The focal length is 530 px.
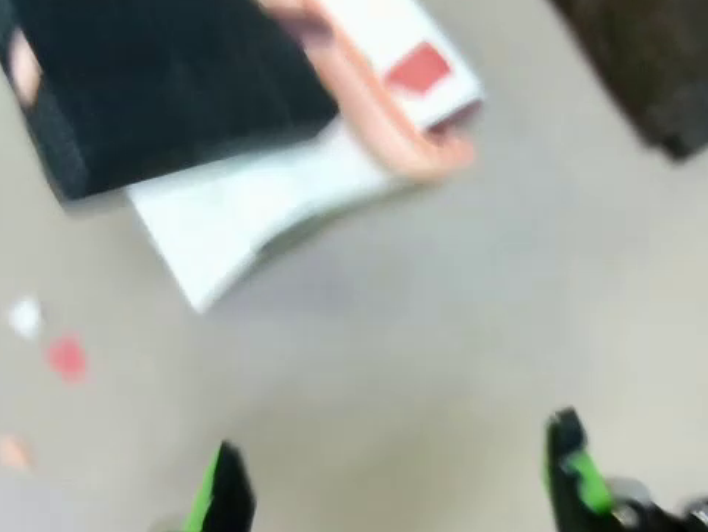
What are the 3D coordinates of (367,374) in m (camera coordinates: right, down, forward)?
(0.007, 0.051, 0.247)

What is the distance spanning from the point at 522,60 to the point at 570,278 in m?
0.112

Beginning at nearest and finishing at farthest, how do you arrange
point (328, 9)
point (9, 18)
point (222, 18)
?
point (9, 18)
point (222, 18)
point (328, 9)

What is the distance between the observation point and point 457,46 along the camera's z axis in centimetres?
25.0

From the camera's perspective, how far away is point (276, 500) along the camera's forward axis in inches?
9.71

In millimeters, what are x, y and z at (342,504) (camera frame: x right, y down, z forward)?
(-5, 118, 247)

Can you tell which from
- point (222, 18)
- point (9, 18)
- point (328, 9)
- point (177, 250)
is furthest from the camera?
point (177, 250)

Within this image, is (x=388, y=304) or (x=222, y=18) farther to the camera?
(x=388, y=304)

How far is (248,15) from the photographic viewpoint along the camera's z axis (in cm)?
15.9

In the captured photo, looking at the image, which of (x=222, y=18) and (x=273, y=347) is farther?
(x=273, y=347)

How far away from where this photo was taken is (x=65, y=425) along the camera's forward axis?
24.6cm

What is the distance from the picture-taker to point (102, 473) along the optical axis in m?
0.246

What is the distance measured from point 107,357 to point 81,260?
0.051 m

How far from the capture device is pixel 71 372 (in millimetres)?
247

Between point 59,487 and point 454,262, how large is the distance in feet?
0.797

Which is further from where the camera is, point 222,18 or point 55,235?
point 55,235

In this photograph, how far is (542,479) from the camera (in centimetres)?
24.7

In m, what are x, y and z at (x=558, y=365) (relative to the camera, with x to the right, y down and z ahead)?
(0.101, 0.049, 0.247)

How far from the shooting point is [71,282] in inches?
9.75

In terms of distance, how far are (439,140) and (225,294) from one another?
122 mm

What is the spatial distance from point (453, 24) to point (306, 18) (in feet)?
0.325

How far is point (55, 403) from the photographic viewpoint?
24.7 cm

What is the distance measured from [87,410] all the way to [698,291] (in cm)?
33.0
